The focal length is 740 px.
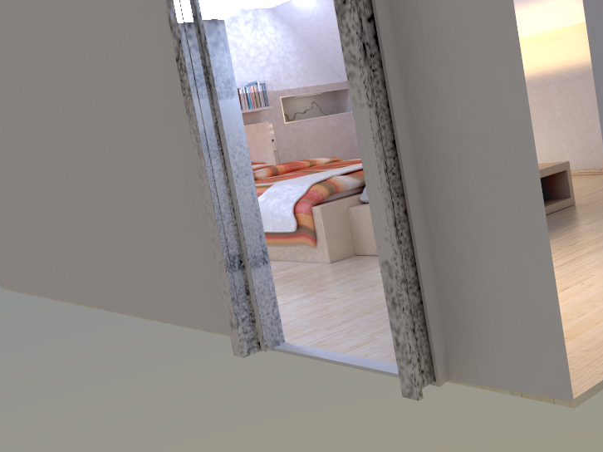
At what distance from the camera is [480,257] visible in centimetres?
208

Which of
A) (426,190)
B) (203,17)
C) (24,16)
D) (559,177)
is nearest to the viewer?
(426,190)

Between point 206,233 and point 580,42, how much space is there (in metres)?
4.35

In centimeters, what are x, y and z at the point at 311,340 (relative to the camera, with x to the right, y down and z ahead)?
(4, 46, 297)

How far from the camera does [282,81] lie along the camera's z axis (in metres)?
8.05

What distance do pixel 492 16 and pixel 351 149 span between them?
678cm

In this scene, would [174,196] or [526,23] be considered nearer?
[174,196]

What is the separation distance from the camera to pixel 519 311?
2.02 m

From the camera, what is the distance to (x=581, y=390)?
2.00m

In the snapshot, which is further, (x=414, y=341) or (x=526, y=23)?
(x=526, y=23)

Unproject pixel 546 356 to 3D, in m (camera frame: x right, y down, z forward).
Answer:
(0.66, 0.35, 1.98)

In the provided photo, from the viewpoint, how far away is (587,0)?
2021 mm

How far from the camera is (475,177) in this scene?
203cm

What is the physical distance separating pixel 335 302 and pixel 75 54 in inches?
77.5

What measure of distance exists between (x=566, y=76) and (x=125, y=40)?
14.1 feet

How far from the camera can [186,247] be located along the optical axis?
3486mm

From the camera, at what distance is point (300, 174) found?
18.6 feet

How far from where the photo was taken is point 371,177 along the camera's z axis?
211 cm

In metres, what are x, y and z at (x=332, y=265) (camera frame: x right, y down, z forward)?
(0.19, 0.24, 4.47)

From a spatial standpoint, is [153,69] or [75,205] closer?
[153,69]

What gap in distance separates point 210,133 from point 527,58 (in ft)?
15.3

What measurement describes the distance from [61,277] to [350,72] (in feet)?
11.4

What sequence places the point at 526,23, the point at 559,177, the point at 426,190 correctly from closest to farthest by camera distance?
the point at 426,190 < the point at 559,177 < the point at 526,23
